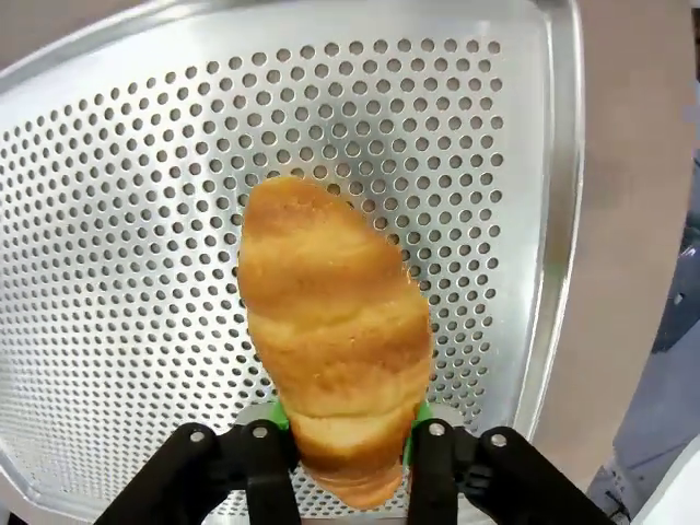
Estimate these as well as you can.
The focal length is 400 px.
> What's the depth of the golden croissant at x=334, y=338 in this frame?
about 100 mm
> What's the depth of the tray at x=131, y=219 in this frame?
about 143 mm
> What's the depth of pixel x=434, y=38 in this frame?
about 118 mm
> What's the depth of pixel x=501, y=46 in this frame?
about 119 mm
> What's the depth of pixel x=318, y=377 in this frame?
about 99 mm
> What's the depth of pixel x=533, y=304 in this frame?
about 163 mm
